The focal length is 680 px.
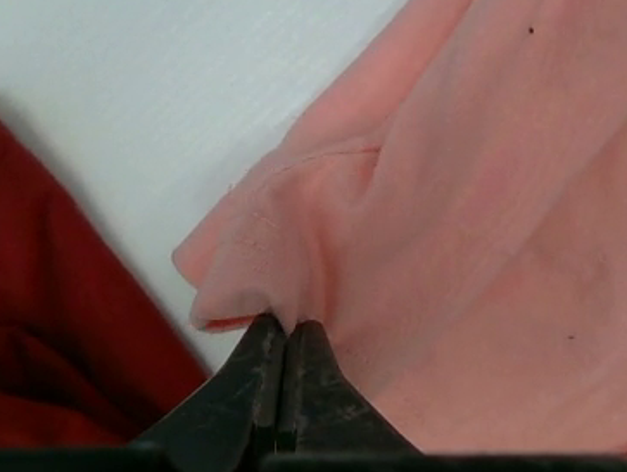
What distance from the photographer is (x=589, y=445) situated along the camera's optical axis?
0.190 meters

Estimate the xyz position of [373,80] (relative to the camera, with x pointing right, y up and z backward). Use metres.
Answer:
(0.016, 0.041, -0.181)

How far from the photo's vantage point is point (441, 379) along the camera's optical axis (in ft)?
0.648

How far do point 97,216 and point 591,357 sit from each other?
0.155m

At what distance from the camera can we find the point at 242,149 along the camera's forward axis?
201 mm

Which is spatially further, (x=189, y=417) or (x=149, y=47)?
(x=149, y=47)

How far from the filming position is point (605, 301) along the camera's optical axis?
0.181 m

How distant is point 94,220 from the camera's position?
0.218 meters

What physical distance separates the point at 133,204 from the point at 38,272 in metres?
0.036

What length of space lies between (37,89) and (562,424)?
18.9 centimetres

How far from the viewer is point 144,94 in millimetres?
205

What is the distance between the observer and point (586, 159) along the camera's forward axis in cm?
17.4

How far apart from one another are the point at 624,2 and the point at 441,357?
0.104 metres

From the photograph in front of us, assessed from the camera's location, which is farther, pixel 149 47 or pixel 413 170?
pixel 149 47

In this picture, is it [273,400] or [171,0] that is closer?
[273,400]

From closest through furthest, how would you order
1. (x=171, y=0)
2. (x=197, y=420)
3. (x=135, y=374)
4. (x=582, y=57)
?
(x=197, y=420) → (x=582, y=57) → (x=171, y=0) → (x=135, y=374)

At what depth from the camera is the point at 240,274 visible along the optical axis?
0.151 metres

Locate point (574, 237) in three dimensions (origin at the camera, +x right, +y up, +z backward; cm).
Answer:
(7.0, 0.0, -18.0)

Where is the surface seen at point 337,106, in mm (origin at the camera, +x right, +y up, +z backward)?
(7, 35, -184)

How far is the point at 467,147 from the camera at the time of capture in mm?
170

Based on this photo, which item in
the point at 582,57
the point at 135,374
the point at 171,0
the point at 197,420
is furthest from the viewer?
the point at 135,374

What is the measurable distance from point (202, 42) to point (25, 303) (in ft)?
0.324
